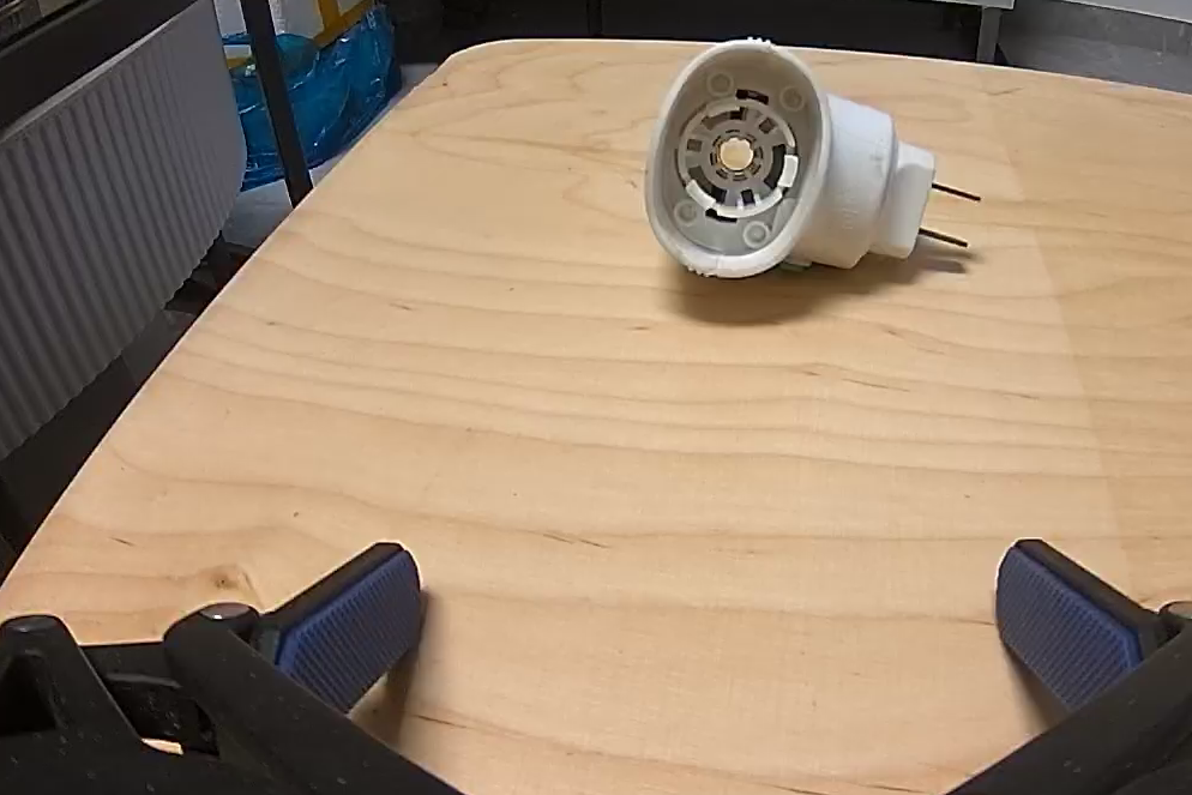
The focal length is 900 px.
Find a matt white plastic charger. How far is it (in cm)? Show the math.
Location: (765, 170)
Opposite edges: (654, 137), (923, 208)
Size in the image = sqrt((923 - 654)**2 + (208 - 137)**2) = 278 px
True size ~ 6.8 cm
Depth = focal length * true size / size in the image = 900 * 6.8 / 278 = 22.0 cm
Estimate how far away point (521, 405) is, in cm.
19.3
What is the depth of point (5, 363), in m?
0.345
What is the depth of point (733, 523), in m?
0.168
